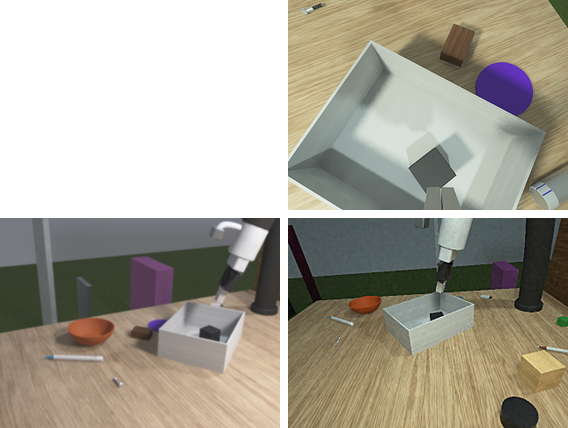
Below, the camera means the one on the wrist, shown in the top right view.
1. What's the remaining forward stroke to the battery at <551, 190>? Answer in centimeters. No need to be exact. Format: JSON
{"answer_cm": 9}
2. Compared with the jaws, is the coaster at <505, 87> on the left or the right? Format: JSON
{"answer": "right"}
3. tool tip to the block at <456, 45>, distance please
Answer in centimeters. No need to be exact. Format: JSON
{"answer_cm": 22}
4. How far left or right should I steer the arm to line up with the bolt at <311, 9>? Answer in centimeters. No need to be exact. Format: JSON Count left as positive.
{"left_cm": 20}
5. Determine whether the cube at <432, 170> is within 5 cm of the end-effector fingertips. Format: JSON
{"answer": false}
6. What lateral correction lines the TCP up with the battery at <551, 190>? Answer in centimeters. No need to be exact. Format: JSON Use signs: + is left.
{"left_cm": -14}
